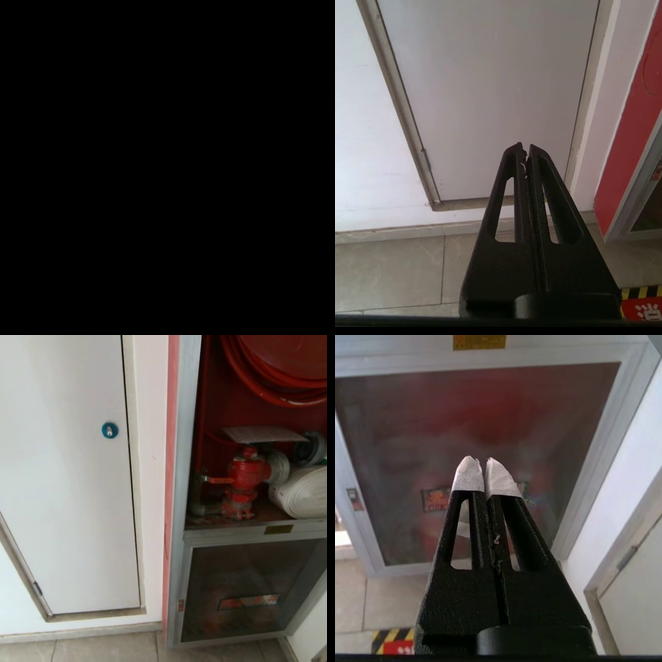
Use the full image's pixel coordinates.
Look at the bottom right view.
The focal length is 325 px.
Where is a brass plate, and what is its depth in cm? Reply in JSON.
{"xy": [480, 338], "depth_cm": 55.0}
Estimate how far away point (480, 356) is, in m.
0.57
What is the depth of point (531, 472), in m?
0.81
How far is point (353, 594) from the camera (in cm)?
124.7
